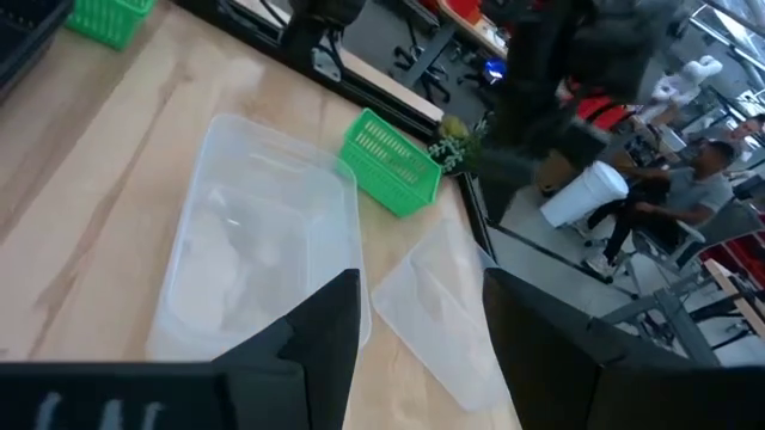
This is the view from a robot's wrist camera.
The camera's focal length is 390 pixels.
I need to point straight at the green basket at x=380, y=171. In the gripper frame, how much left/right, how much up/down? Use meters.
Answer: Left by 0.014 meters, down by 0.068 meters
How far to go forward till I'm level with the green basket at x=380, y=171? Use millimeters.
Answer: About 404 millimeters
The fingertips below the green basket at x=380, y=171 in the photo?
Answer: Yes
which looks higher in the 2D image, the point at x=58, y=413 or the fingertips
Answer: The fingertips
